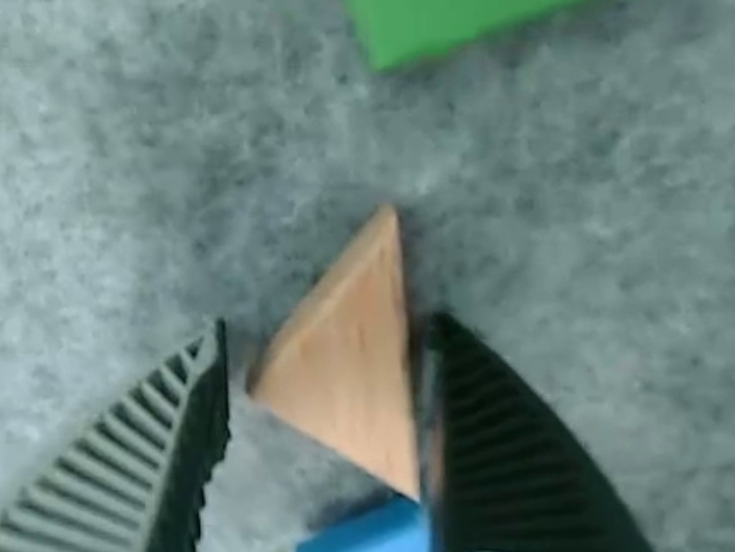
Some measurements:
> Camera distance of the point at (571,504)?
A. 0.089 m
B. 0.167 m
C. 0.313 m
A.
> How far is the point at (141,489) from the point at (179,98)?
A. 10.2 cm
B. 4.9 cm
B.
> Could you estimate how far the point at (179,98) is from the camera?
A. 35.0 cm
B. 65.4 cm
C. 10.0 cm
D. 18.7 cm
C.
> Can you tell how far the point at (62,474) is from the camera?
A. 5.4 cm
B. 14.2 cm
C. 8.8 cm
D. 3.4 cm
C.
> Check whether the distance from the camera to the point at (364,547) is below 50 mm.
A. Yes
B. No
B.
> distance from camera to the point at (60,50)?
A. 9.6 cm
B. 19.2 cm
A.
